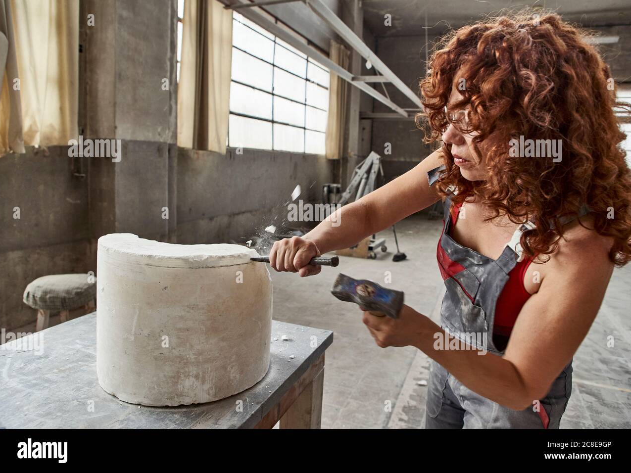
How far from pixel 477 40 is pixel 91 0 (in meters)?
3.80

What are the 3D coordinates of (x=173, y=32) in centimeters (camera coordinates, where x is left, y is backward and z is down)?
(147, -452, -211)

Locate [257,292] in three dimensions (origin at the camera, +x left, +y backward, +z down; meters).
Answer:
(0.19, -1.42, 0.18)

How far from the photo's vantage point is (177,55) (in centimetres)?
506

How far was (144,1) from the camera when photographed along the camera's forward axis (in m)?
3.97

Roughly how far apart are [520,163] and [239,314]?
2.96 feet

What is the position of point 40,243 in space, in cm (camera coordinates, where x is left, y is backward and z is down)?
(241, -382, 6)

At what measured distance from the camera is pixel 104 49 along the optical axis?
3790 mm

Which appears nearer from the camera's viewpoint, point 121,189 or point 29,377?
point 29,377

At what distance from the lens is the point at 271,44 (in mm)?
7736

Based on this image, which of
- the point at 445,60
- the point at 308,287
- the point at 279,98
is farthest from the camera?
the point at 279,98

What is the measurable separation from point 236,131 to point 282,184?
1840 mm

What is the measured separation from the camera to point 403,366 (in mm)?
3465

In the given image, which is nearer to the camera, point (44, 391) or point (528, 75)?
point (528, 75)

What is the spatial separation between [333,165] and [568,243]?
10787mm

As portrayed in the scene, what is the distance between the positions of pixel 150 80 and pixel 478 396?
4050mm

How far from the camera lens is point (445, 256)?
1.41 m

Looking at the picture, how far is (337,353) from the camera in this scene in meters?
3.67

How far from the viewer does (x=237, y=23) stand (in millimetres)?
6614

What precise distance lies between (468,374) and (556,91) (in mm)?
694

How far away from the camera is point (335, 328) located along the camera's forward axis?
4.20 metres

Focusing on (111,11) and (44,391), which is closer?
(44,391)

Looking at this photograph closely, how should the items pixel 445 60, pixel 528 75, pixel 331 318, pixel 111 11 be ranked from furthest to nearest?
pixel 331 318 → pixel 111 11 → pixel 445 60 → pixel 528 75
